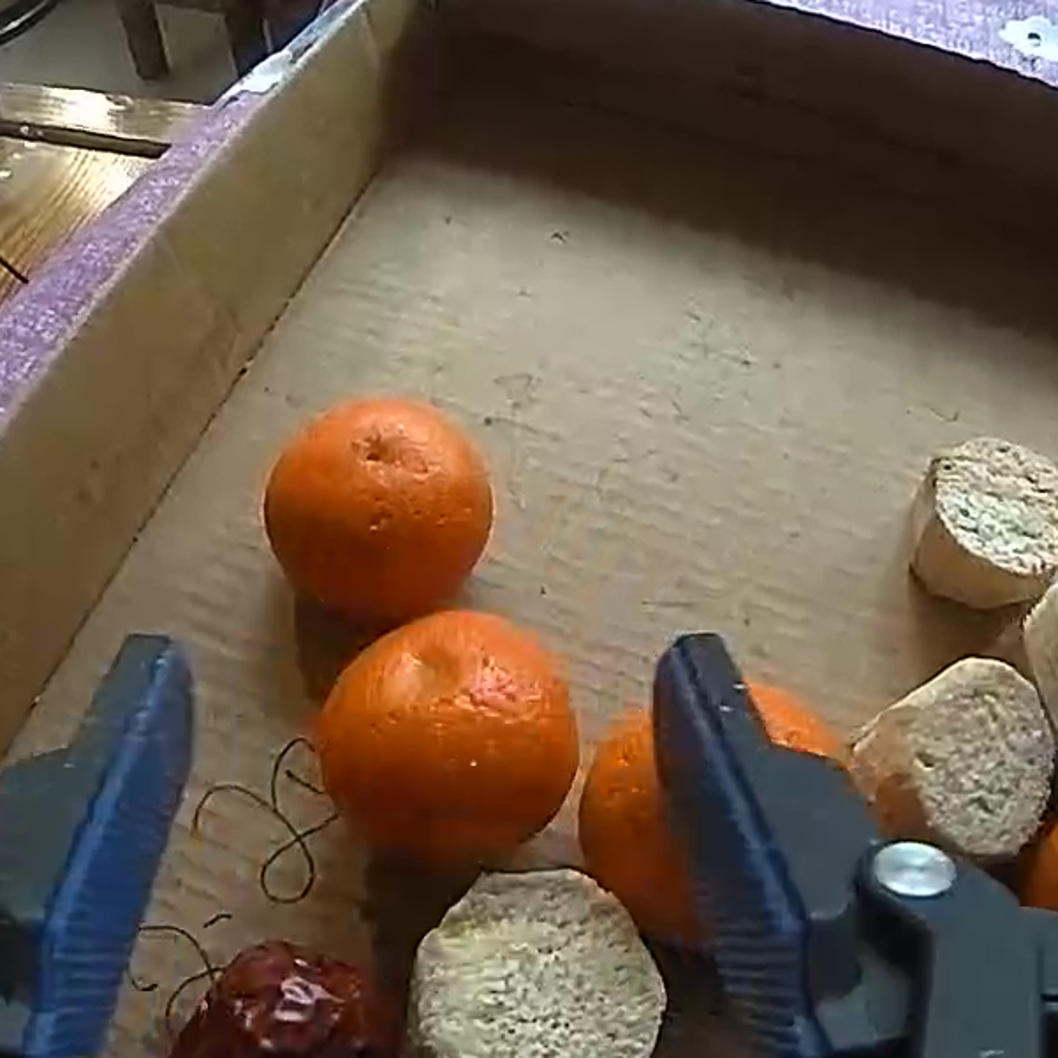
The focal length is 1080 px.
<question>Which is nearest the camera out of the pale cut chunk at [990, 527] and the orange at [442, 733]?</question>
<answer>It looks like the orange is nearer.</answer>
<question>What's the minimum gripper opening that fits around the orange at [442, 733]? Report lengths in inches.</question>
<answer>My estimate is 1.4 inches.</answer>
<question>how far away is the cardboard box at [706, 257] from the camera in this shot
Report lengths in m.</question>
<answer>0.218 meters from the camera.</answer>
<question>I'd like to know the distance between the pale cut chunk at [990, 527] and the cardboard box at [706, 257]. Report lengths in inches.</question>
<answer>3.3 inches</answer>
